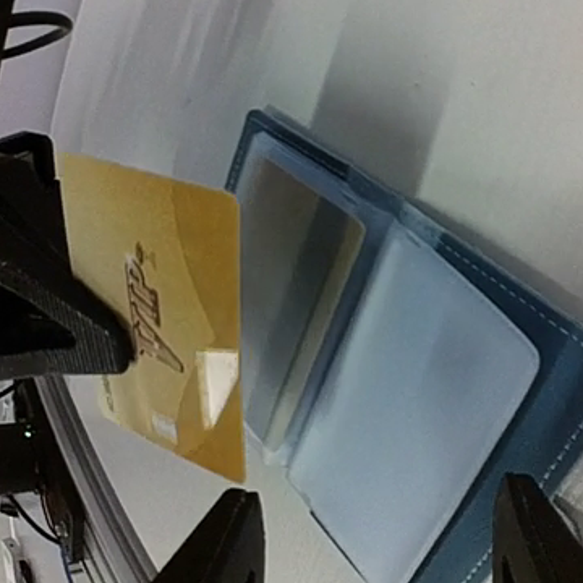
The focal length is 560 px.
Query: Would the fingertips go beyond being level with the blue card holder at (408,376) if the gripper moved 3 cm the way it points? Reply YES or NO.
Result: NO
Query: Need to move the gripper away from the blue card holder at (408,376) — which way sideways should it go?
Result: left
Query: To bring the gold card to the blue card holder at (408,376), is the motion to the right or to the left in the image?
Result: right
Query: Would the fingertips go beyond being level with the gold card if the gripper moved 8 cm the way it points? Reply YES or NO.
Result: YES
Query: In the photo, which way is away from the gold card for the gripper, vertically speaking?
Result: down
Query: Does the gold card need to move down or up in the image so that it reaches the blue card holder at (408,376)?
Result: down
